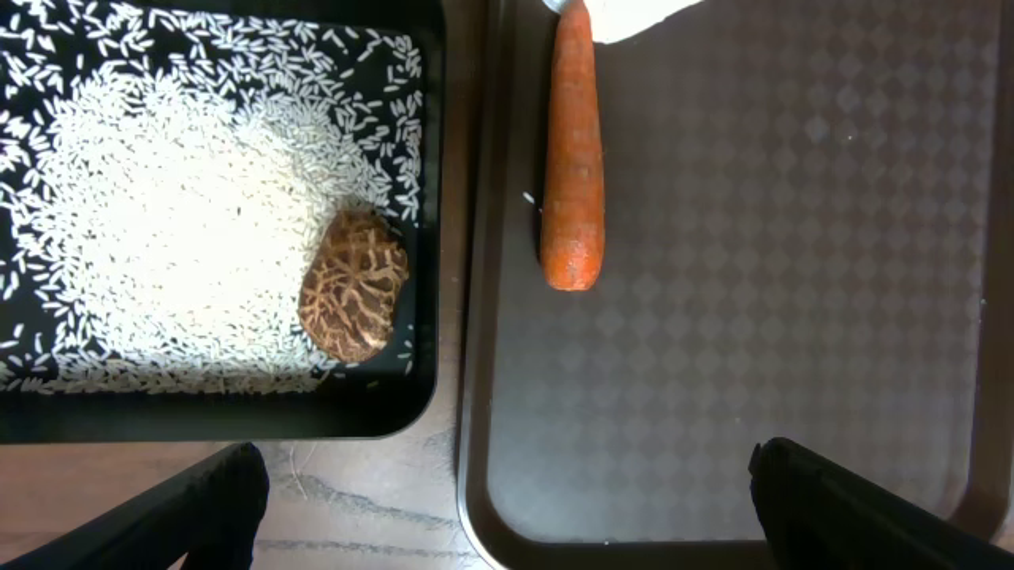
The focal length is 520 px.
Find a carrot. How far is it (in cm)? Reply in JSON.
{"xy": [575, 195], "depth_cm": 22.4}
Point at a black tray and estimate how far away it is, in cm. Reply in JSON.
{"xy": [365, 404], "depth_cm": 23.4}
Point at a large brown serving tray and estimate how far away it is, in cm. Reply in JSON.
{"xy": [794, 314], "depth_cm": 26.9}
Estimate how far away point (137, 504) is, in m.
0.068
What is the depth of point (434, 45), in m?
0.237
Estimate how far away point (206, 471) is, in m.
0.078
